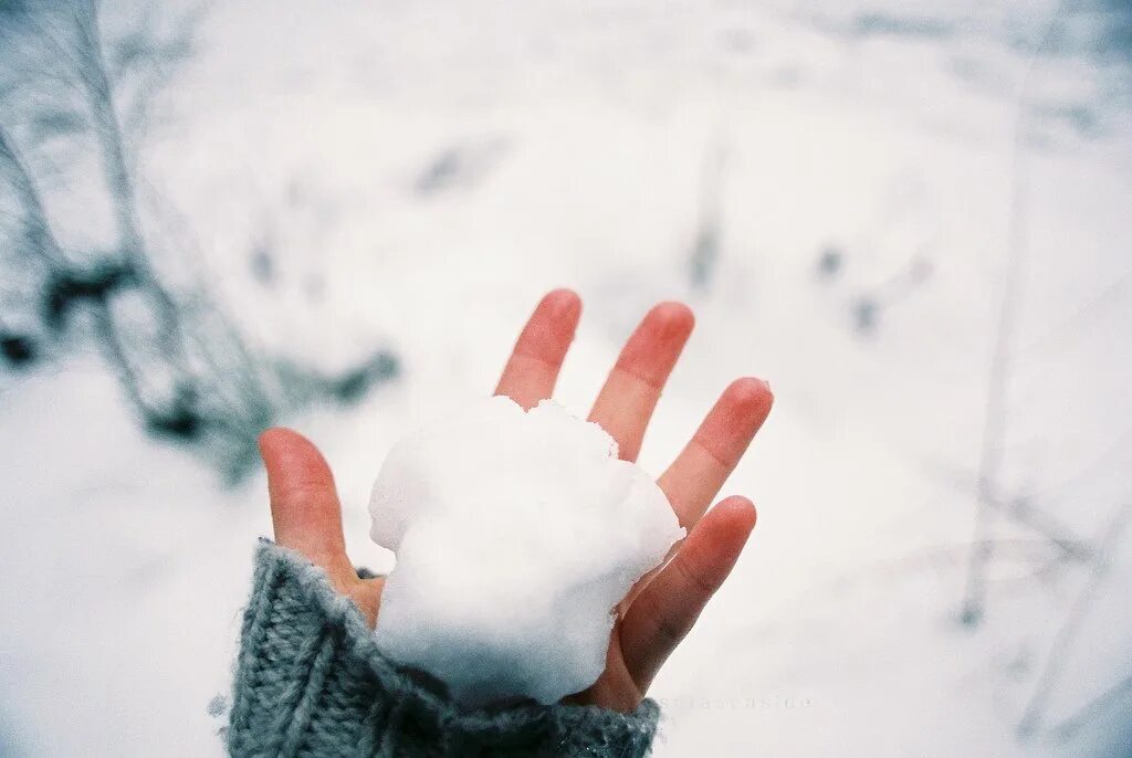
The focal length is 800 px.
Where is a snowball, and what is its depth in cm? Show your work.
Pixel: (513, 549)
Endpoints: (452, 694), (569, 416)
Apparent span = √((569 − 452)² + (694 − 416)²) = 302 px
Actual span ≈ 7.5 cm
Distance = focal length × actual span / apparent span = 800 × 7.5 / 302 = 19.9 cm
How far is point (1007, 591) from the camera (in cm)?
27.3
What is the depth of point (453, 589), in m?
0.187
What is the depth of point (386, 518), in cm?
21.5
